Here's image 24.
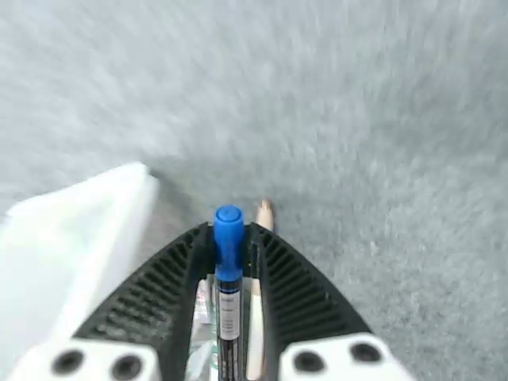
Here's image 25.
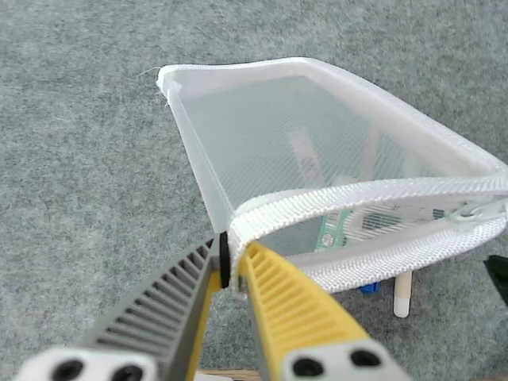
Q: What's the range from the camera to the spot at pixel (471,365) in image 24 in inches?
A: 9.3
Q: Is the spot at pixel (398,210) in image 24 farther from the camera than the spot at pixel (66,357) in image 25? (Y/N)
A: Y
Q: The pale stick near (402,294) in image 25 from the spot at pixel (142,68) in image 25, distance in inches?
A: 10.6
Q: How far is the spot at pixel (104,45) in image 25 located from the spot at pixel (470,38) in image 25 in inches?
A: 12.1
